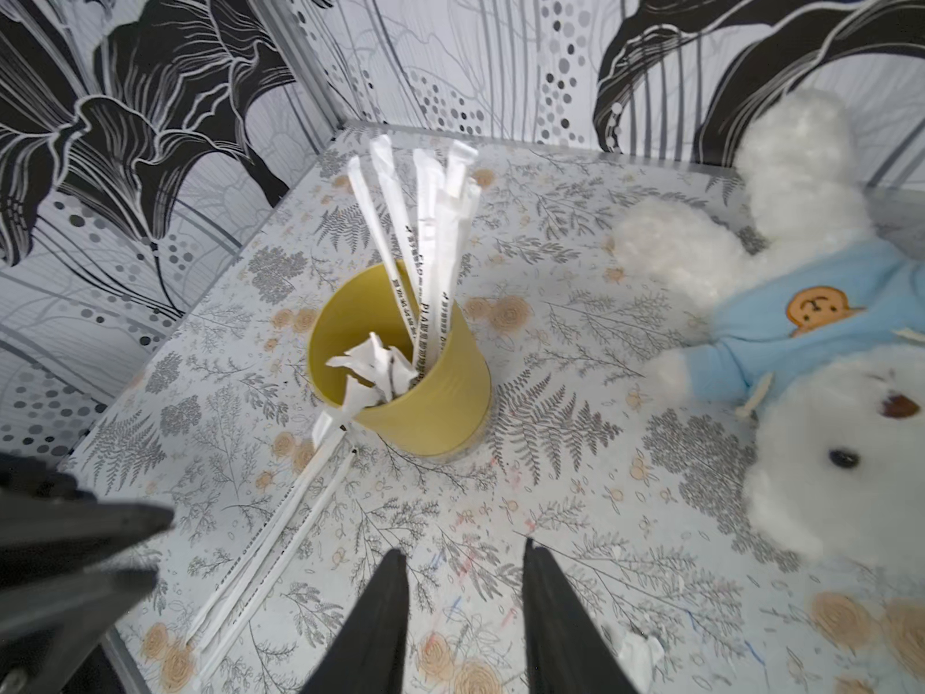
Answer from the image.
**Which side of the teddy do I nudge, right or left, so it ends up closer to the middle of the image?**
Right

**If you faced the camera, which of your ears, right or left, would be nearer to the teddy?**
Left

